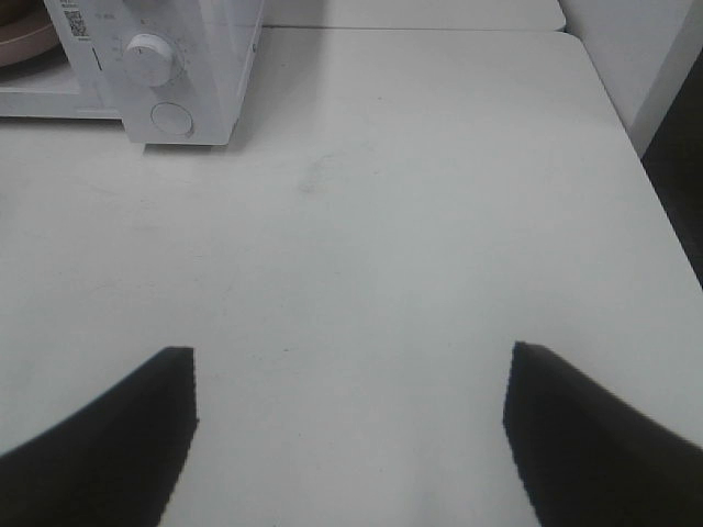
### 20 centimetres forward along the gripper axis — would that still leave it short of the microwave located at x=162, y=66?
yes

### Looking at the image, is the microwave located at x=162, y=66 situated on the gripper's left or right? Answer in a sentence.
Relative to the end effector, the microwave located at x=162, y=66 falls on the left.

